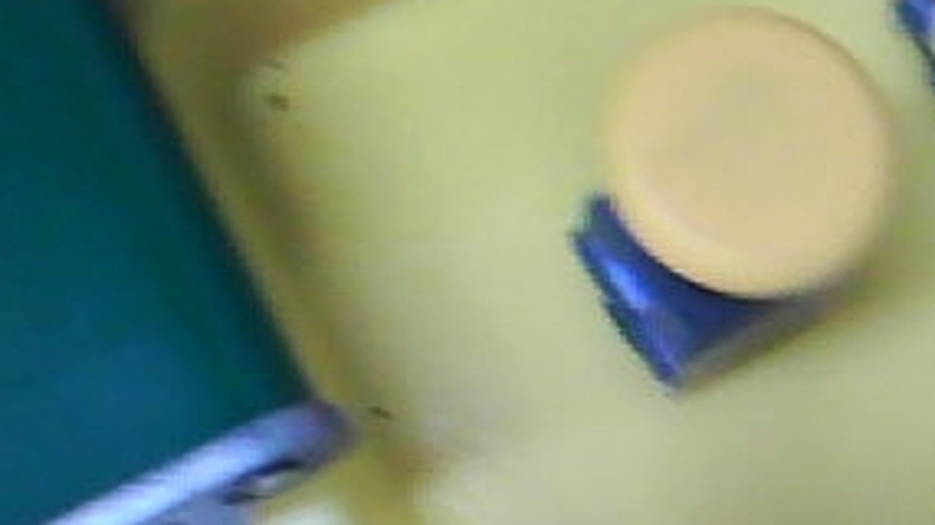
width check, the yellow button at pixel (752,142) vs 1.7cm: is it wider
Yes
From this vantage point, how far off is the yellow button at pixel (752,142)? Use cm.
Estimated at 21.2cm.
